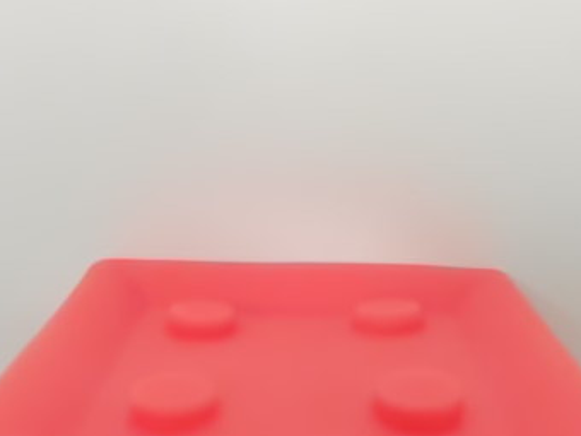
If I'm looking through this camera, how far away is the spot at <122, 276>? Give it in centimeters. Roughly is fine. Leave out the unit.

11

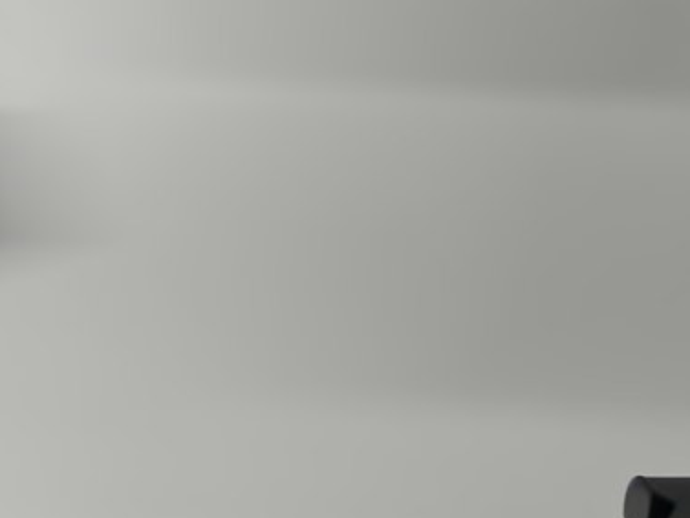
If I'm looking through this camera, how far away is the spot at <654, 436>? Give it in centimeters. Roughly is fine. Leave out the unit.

41

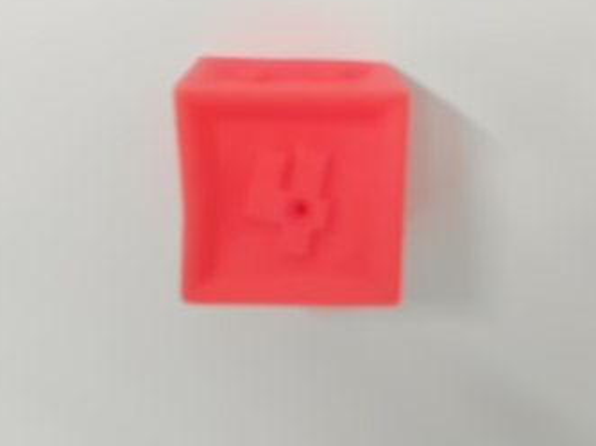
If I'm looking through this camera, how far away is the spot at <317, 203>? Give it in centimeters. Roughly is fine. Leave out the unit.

21

